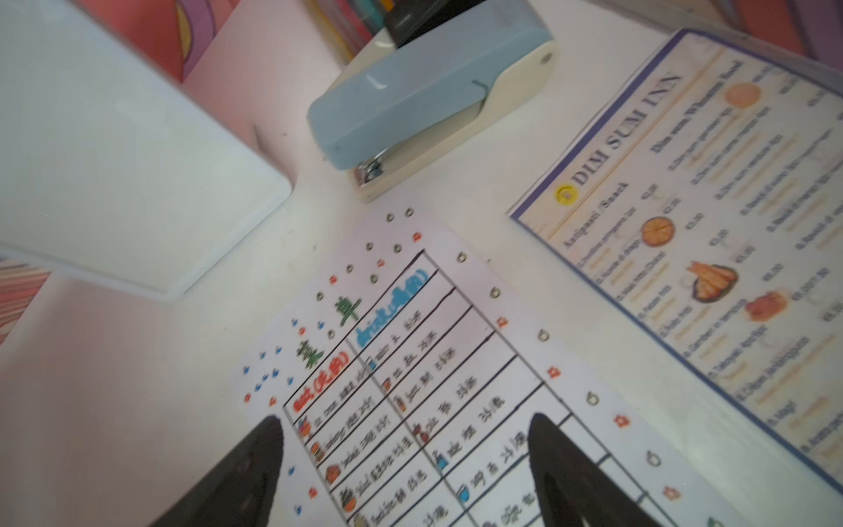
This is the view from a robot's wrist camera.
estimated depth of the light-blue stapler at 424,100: 175 millimeters.
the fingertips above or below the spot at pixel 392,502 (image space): Above.
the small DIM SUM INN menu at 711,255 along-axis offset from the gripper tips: 77 millimeters.
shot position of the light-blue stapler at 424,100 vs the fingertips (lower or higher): Higher.
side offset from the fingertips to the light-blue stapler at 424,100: Right 8 millimeters.
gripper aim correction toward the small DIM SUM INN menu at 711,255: Right 157 millimeters, up 23 millimeters.
